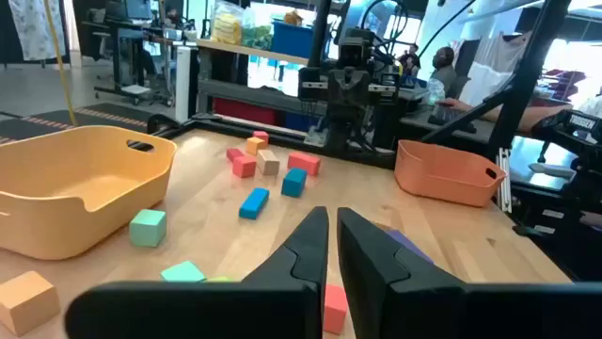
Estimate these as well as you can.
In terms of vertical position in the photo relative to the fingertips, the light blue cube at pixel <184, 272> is further down.
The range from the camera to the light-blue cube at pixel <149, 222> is 13 inches.
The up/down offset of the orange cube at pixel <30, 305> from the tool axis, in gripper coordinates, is 5 inches down.
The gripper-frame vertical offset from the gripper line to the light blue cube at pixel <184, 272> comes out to 5 inches down.
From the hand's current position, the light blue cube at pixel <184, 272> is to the left.
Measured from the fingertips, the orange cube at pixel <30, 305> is 10 inches away.
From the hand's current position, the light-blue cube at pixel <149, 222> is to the left.
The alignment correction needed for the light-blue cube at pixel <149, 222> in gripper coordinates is 7 inches left and 4 inches down.
